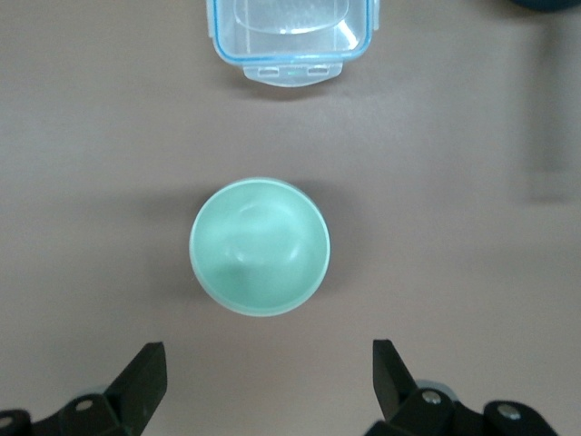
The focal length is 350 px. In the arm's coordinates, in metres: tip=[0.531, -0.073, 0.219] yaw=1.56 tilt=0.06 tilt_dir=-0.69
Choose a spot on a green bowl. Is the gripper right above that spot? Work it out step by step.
Green bowl: at (260, 245)
Spot straight below the gripper: (288, 244)
Gap right in the picture: about -0.029 m
Gap up in the picture: about -0.001 m
Picture right, in the arm's axes = (cos(yaw), sin(yaw)) = (cos(1.56), sin(1.56)) = (0.011, 1.000)
Picture up, in the arm's axes = (-sin(yaw), cos(yaw)) = (-1.000, 0.011)
Move = gap right * picture right + gap up * picture up = -0.029 * (0.011, 1.000) + (-0.001) * (-1.000, 0.011) = (0.001, -0.029) m
Target = tip + move = (0.531, -0.073) + (0.001, -0.029) = (0.532, -0.102) m
Length of the move = sqrt(0.001^2 + (-0.029)^2) = 0.029 m
Lined up (within 0.02 m)? 0.029 >= 0.02, so no
